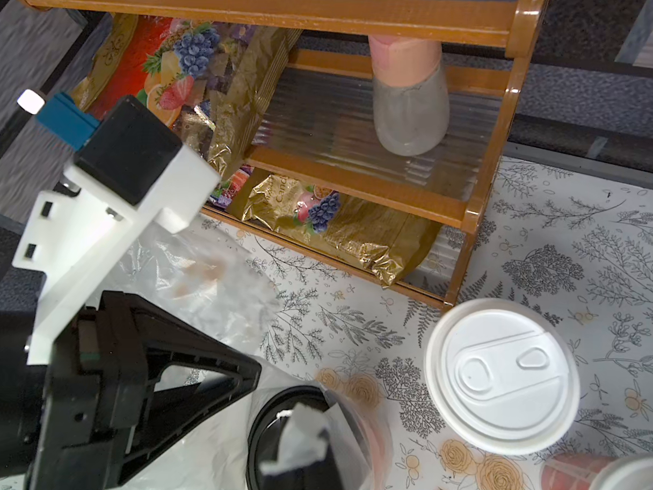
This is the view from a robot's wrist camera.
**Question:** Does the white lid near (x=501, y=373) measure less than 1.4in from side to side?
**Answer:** Nope.

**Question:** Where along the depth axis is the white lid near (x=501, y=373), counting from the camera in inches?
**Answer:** About 8.9in.

